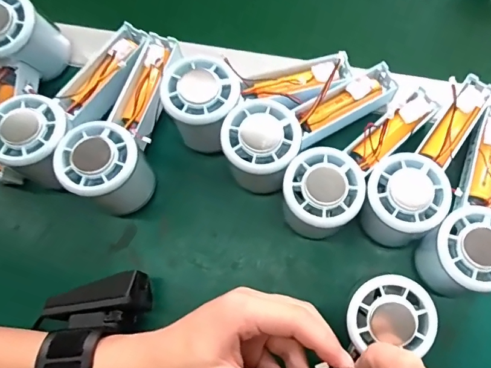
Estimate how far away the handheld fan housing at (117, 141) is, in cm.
33.4
